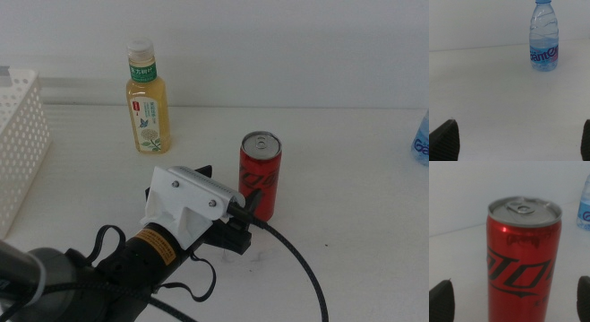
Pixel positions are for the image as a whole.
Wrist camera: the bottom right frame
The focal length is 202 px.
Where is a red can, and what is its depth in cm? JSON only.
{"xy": [521, 264], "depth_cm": 16.3}
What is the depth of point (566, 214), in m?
0.54
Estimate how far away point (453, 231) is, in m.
0.44
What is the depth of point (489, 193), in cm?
45.9
